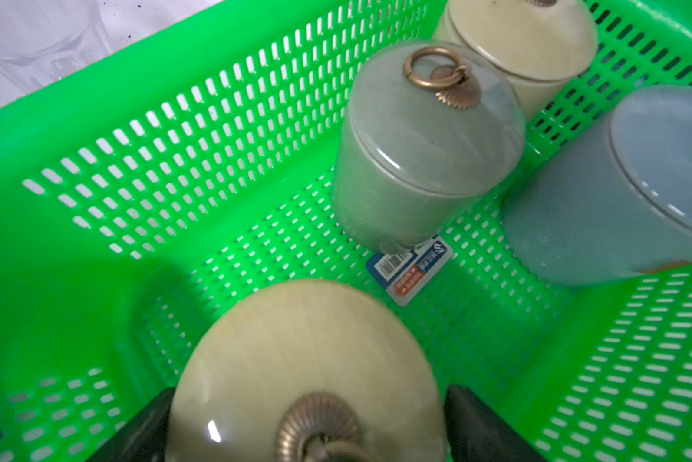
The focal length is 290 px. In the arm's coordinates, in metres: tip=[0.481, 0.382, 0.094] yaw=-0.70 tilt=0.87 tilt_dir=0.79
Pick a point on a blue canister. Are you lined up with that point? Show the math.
Blue canister: at (622, 209)
Spot straight below the gripper: (314, 401)
Error right in the image ≈ 0.141 m
Error up in the image ≈ 0.073 m
Image right, in the arm's axes = (cos(yaw), sin(yaw)) = (cos(-0.70), sin(-0.70)) = (0.765, -0.644)
Image up, in the arm's axes = (-sin(yaw), cos(yaw)) = (0.644, 0.765)
Move = error right * image right + error up * image up = 0.141 * (0.765, -0.644) + 0.073 * (0.644, 0.765) = (0.155, -0.035) m
Target = tip + move = (0.481, 0.382) + (0.155, -0.035) = (0.636, 0.347) m
Distance to move = sqrt(0.155^2 + (-0.035)^2) = 0.159 m
Lined up (within 0.02 m)? 0.159 >= 0.02, so no
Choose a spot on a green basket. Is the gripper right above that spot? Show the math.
Green basket: at (130, 198)
Spot straight below the gripper: (314, 401)
Error right in the image ≈ -0.088 m
Error up in the image ≈ 0.080 m
Image right, in the arm's axes = (cos(yaw), sin(yaw)) = (cos(-0.70), sin(-0.70)) = (0.765, -0.644)
Image up, in the arm's axes = (-sin(yaw), cos(yaw)) = (0.644, 0.765)
Move = error right * image right + error up * image up = -0.088 * (0.765, -0.644) + 0.080 * (0.644, 0.765) = (-0.016, 0.118) m
Target = tip + move = (0.481, 0.382) + (-0.016, 0.118) = (0.465, 0.500) m
Distance to move = sqrt((-0.016)^2 + 0.118^2) = 0.119 m
Lined up (within 0.02 m)? 0.119 >= 0.02, so no
